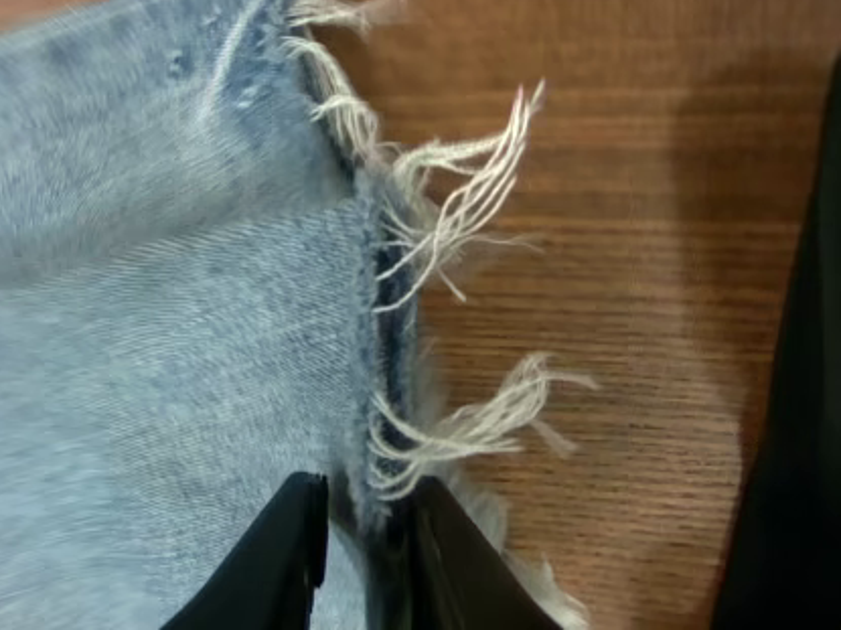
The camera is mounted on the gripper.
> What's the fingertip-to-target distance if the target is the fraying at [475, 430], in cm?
4.8cm
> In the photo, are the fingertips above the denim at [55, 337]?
no
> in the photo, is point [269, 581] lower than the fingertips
yes
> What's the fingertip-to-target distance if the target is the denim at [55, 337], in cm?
8.7cm
